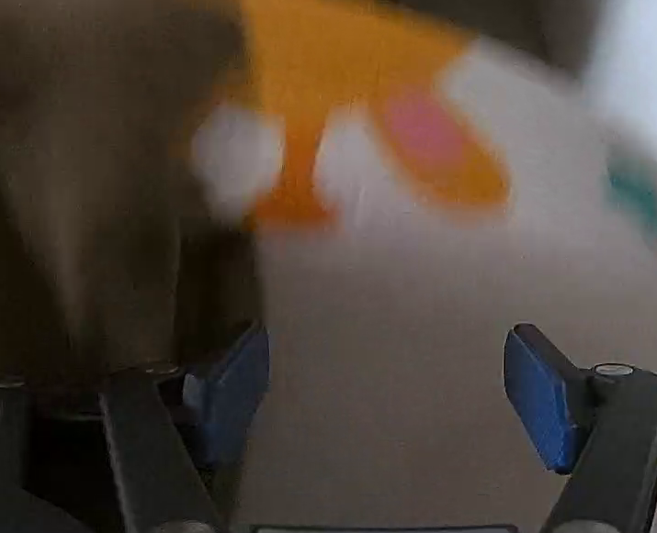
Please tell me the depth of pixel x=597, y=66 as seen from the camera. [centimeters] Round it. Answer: about 111 centimeters
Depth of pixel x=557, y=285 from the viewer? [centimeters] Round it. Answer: about 22 centimeters
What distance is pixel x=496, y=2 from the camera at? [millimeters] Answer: about 1489 millimeters
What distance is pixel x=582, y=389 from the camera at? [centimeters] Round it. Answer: about 10 centimeters
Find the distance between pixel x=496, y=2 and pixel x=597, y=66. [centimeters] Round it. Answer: about 47 centimeters
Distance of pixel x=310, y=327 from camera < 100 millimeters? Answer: no
